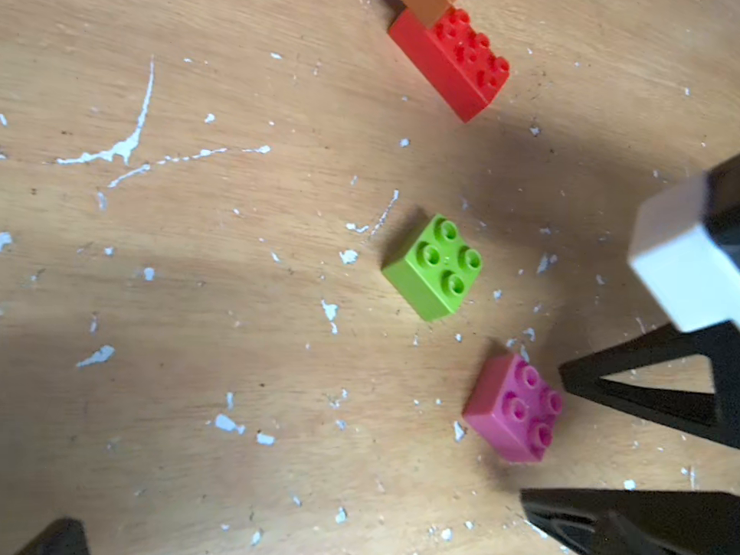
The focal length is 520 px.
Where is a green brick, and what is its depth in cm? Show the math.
Pixel: (434, 271)
Opposite edges: (407, 301), (465, 242)
Span in pixels = sqrt((465 - 407)**2 + (301 - 242)**2) = 83 px
Real span ~ 3.7 cm
Distance from the camera = focal length * real span / span in pixels = 520 * 3.7 / 83 = 23.2 cm
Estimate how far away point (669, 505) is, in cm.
16.5
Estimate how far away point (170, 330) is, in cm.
18.4
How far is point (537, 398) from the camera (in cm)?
23.0
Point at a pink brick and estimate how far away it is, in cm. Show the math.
Pixel: (516, 405)
Opposite edges: (485, 439), (543, 381)
Span in pixels = sqrt((543 - 485)**2 + (439 - 381)**2) = 82 px
Real span ~ 3.4 cm
Distance from the camera = focal length * real span / span in pixels = 520 * 3.4 / 82 = 21.6 cm
